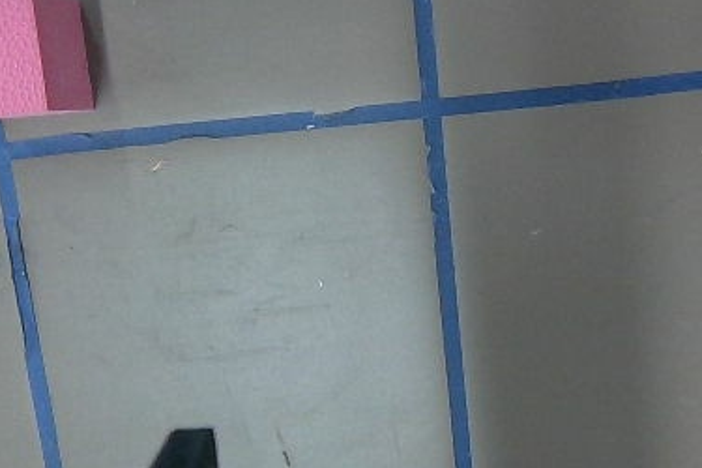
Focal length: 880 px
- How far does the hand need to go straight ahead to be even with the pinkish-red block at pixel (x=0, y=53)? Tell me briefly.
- Something like 0.268 meters.
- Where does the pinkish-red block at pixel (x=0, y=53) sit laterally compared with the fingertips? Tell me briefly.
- 0.214 meters to the left.
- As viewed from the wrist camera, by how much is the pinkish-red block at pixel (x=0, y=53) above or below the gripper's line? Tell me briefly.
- Approximately 0.067 meters up.
